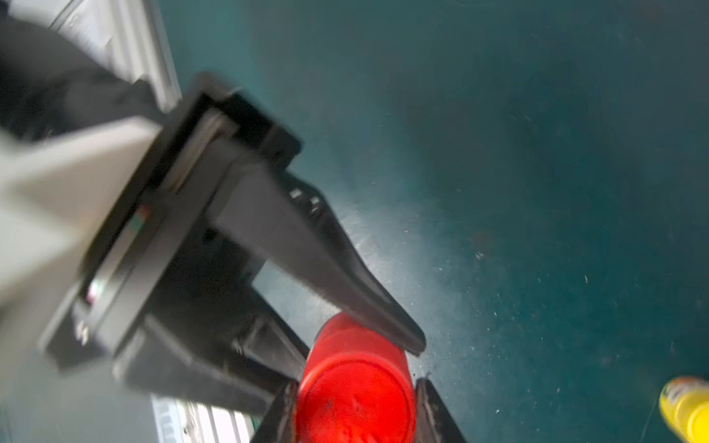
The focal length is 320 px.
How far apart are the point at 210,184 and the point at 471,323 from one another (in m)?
0.234

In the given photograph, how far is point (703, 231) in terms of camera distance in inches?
8.52

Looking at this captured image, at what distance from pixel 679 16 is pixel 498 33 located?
0.115 meters

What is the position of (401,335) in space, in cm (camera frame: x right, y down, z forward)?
(1.5, 3.4, 10.6)

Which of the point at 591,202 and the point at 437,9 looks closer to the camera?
the point at 591,202

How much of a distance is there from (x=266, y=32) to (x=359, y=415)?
38.4 cm

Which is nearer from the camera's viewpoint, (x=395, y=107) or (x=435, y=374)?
(x=435, y=374)

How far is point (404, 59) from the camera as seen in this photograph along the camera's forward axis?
0.299 meters

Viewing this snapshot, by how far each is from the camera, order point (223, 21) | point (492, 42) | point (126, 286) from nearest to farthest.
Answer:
point (126, 286) < point (492, 42) < point (223, 21)

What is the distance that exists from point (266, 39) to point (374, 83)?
147mm

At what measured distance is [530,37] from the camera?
26.1cm

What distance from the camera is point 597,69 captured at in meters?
0.243

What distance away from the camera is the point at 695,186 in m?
0.219

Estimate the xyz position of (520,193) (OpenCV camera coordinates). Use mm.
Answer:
(130, -21, 257)

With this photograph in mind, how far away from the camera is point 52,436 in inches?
18.59

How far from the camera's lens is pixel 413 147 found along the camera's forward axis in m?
0.291

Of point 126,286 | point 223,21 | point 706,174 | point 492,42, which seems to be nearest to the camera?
point 126,286

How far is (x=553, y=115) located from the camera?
25.2 cm

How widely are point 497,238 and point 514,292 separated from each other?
41 millimetres

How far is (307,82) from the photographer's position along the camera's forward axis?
1.110ft

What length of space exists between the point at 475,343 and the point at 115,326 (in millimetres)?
245

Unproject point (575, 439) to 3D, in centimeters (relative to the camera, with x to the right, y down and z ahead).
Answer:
(15.6, 14.4, 23.6)

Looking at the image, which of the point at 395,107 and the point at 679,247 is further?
the point at 395,107
